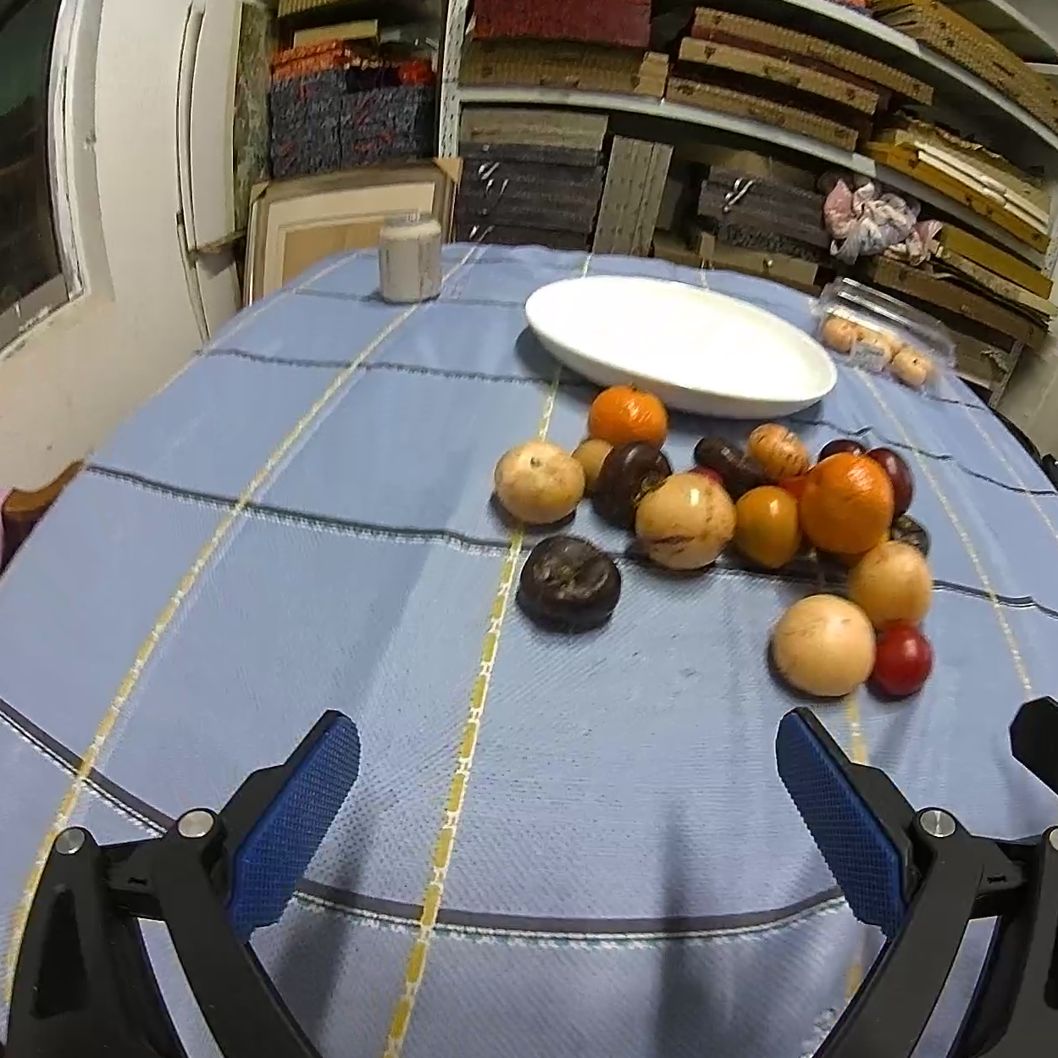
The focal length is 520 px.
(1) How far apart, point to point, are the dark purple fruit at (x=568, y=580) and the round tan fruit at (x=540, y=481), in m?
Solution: roughly 0.056 m
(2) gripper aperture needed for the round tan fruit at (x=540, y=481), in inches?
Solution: roughly 1.7 in
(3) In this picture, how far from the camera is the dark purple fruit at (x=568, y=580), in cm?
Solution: roughly 20.8 cm
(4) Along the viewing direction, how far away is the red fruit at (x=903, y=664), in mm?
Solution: roughly 194 mm
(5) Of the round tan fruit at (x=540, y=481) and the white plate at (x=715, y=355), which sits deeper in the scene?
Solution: the white plate
